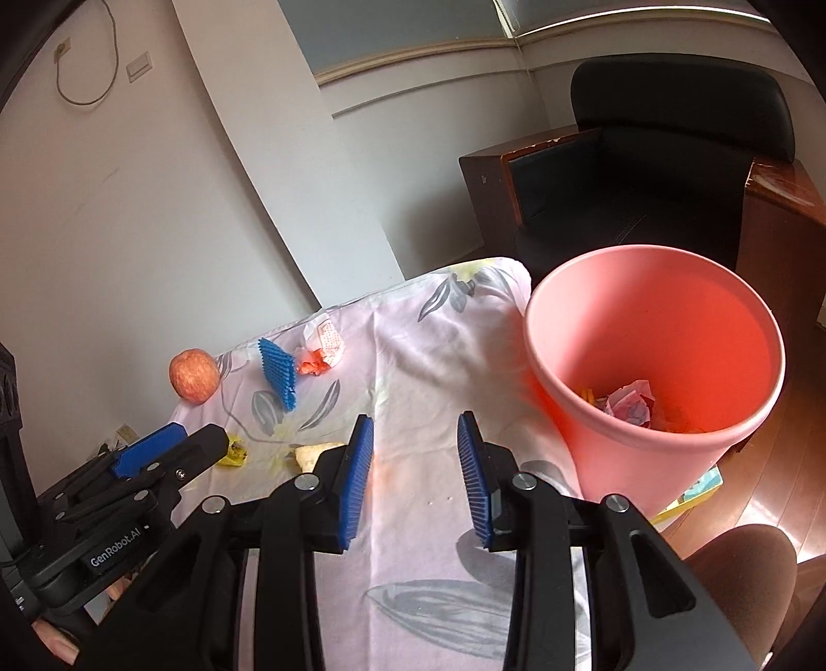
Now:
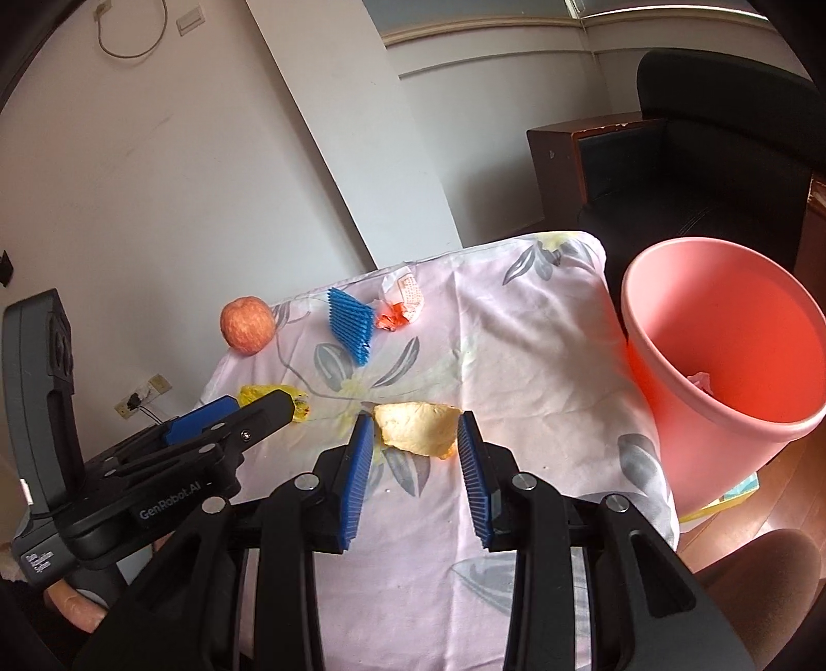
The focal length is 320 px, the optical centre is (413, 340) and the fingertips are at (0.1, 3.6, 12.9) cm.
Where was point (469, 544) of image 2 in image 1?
[381, 571]
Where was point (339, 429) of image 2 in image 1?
[272, 471]
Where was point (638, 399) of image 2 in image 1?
[542, 424]
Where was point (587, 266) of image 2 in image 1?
[500, 293]
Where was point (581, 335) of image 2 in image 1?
[485, 365]
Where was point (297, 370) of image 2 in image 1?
[237, 417]
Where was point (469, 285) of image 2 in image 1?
[386, 324]
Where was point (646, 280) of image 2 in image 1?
[560, 298]
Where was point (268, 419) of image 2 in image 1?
[202, 455]
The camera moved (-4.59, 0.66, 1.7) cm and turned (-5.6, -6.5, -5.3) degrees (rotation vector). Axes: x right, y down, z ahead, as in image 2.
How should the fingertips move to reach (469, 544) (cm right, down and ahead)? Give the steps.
Same point in image 1: (381, 571)
Lens distortion: too large to triangulate
Estimated depth ~ 15.6 cm
Right of the camera ~ 3.2 cm
Down from the camera ~ 11.9 cm
From the fingertips = (right, down, depth) - fingertips = (3.2, 11.9, 15.6) - (0.1, 3.6, 12.9) = (3.1, 8.3, 2.7) cm
Between the fingers? no
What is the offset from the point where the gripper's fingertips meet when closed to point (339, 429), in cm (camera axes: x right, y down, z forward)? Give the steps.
Same point in image 1: (272, 471)
Lens distortion: too large to triangulate
Estimated depth ~ 26.0 cm
Right of the camera ~ -6.3 cm
Down from the camera ~ 7.6 cm
From the fingertips = (right, down, depth) - fingertips = (-6.3, 7.6, 26.0) - (0.1, 3.6, 12.9) = (-6.4, 4.0, 13.1) cm
Between the fingers? no
